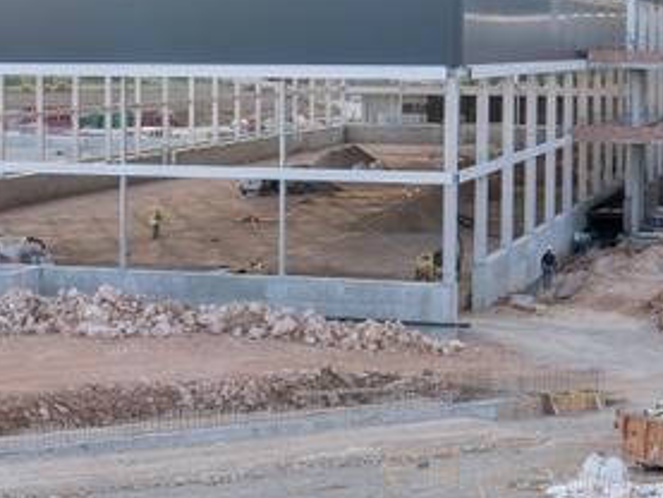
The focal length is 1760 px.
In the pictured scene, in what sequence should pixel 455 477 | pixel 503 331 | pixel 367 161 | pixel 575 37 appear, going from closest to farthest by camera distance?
pixel 455 477 < pixel 503 331 < pixel 575 37 < pixel 367 161

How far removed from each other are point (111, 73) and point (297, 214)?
55.5 feet

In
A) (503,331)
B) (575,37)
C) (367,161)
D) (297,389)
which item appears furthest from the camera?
(367,161)

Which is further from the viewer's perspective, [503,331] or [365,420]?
[503,331]

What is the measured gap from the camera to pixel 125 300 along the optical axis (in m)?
40.4

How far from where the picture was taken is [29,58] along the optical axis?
44665 millimetres

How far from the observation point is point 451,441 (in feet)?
97.1

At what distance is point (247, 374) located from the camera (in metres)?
34.4

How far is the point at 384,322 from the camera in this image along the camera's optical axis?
39.3 metres

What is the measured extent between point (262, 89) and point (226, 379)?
46.7m

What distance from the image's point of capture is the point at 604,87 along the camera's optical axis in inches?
2268

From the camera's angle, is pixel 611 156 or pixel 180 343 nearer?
pixel 180 343

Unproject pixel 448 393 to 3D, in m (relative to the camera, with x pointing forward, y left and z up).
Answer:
(33.01, -2.18, -2.70)

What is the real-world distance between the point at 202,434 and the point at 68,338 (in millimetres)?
9817

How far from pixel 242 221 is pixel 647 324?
21272mm

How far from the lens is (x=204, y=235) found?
55.8m

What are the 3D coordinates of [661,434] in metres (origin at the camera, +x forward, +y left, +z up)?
(27.29, -5.14, -2.92)

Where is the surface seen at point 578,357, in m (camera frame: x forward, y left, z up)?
(36.94, -5.17, -2.31)

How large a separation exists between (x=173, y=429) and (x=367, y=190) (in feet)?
124

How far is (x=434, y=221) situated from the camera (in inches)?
2225

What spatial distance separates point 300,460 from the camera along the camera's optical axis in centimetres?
2843

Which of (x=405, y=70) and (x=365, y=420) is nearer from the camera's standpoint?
(x=365, y=420)

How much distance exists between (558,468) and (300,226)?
29866 millimetres
